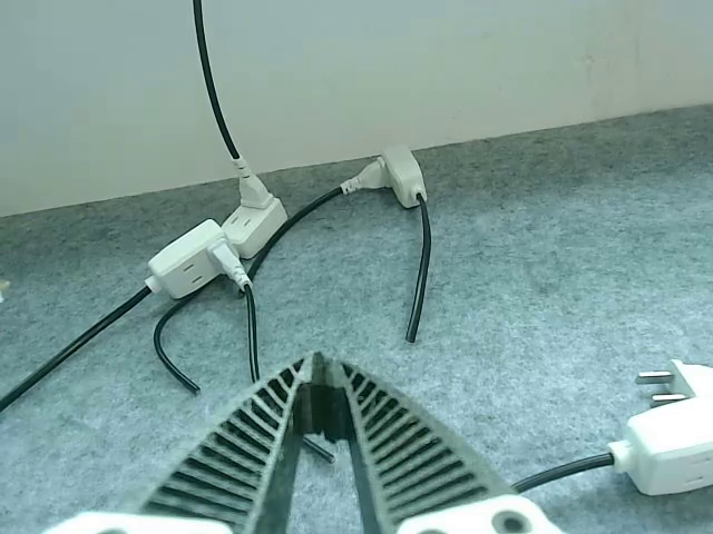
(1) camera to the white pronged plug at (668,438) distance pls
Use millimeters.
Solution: It's about 179 millimeters away.
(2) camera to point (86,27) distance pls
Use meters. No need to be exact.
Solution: 0.37 meters.
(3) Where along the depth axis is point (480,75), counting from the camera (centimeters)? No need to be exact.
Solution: It's 41 centimeters away.
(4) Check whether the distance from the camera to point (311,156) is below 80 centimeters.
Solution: yes
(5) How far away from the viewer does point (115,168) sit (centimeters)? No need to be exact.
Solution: I'd estimate 44 centimeters.
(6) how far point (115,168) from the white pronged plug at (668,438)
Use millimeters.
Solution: Roughly 443 millimeters in a straight line.
